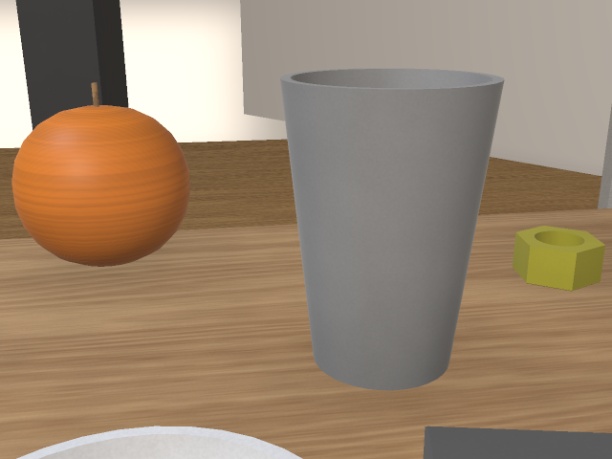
Question: Checking: how far is the cup at pixel column 387, row 212 from my camera right now?
Answer: About 0.183 meters

Question: between the nut at pixel column 557, row 259 and the point at column 318, row 269 which is further from camera
Answer: The nut at pixel column 557, row 259

Question: Let me know the depth of the point at column 404, row 360.
Answer: About 0.203 meters

Question: Depth of the point at column 489, row 108 from the viewer?
Answer: About 0.183 meters

Question: What's the spatial distance between the nut at pixel column 557, row 259 and the cup at pixel column 387, row 212?
Answer: About 0.127 meters

Question: The point at column 416, row 98 is less than 0.09 meters from camera, true?
Answer: Nope

Question: Where along the depth axis is the point at column 364, row 210, counting from the camera?
Answer: About 0.185 meters

Question: how far is the point at column 416, row 98 from the point at column 489, row 108 in real life
Answer: About 0.025 meters

